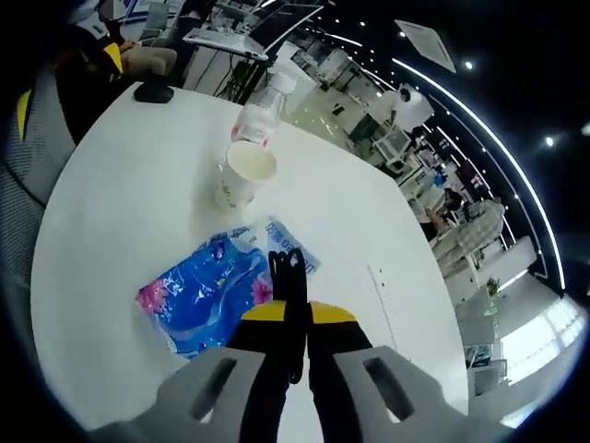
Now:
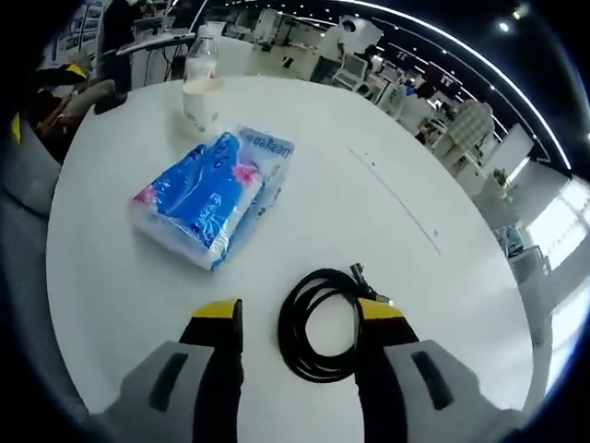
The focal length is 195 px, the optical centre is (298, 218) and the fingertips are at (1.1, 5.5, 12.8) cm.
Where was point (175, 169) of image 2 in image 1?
[192, 263]
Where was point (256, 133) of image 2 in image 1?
[287, 232]
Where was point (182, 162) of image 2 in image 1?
[201, 255]
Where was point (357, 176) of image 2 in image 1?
[363, 300]
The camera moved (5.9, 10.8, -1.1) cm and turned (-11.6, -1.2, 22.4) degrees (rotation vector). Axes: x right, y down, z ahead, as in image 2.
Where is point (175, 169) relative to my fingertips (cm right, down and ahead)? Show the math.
Match in image 1: (192, 263)
Lens distortion: too large to triangulate
Estimated depth ~ 18.2 cm
Right of the camera ~ -13.7 cm
Down from the camera ~ -5.5 cm
Offset = (right, down, depth) - fingertips = (-13.7, -5.5, 18.2) - (1.1, 5.5, 12.8) = (-14.8, -11.0, 5.4) cm
Would closing now pinch that exact spot? no
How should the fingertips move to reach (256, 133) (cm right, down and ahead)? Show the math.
Match in image 1: (287, 232)
Lens distortion: too large to triangulate
Estimated depth ~ 27.4 cm
Right of the camera ~ -6.4 cm
Down from the camera ~ -13.1 cm
Offset = (right, down, depth) - fingertips = (-6.4, -13.1, 27.4) - (1.1, 5.5, 12.8) = (-7.5, -18.6, 14.6) cm
Would closing now pinch that exact spot? no
